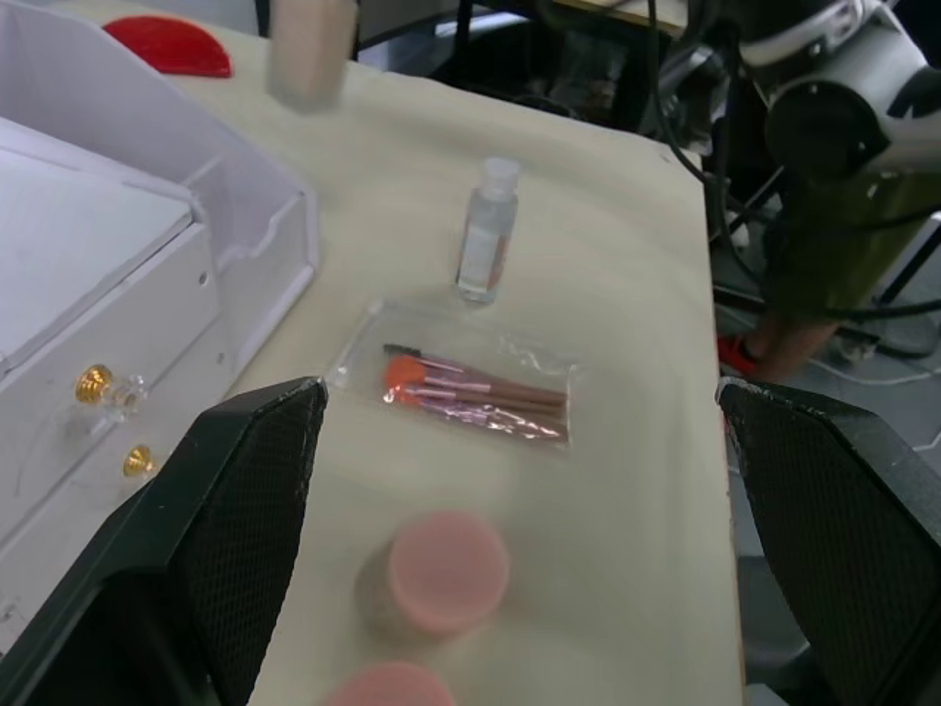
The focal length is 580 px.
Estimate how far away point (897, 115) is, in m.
0.283
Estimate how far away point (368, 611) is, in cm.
25.6
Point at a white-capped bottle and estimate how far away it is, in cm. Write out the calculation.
Location: (491, 209)
Endpoints: (471, 299), (504, 160)
Span in the image = sqrt((504 - 471)^2 + (299 - 160)^2) = 143 px
Actual span: about 10.1 cm
Depth = focal length * actual span / span in the image = 580 * 10.1 / 143 = 41.0 cm
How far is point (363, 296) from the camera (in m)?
0.418
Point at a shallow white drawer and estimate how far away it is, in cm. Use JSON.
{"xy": [149, 319], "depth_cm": 22.2}
